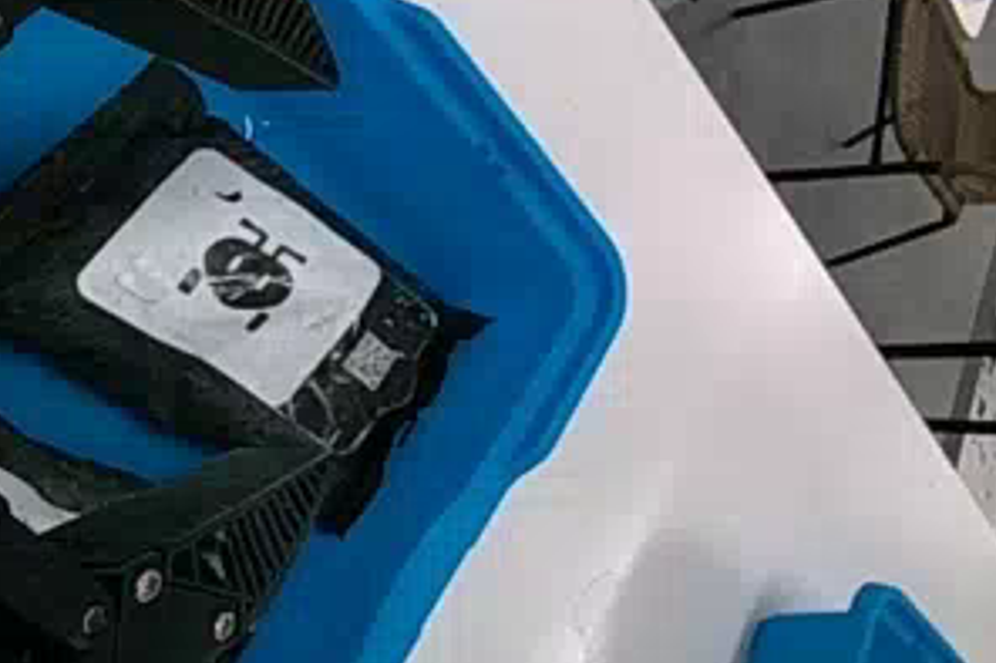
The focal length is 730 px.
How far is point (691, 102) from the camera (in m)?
0.42
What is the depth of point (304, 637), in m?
0.20
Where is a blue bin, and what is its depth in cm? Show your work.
Location: (893, 634)
Edges: (758, 631), (937, 631)
Size in pixels = 937 - 758 = 179 px
Physical size ~ 9.2 cm
Distance = focal length * physical size / size in pixels = 730 * 9.2 / 179 = 37.5 cm
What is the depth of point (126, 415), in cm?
21.2
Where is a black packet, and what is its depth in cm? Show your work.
Location: (153, 173)
Edges: (34, 169), (416, 416)
Size in pixels = sqrt((416 - 34)**2 + (416 - 169)**2) = 455 px
Physical size ~ 12.7 cm
Distance = focal length * physical size / size in pixels = 730 * 12.7 / 455 = 20.4 cm
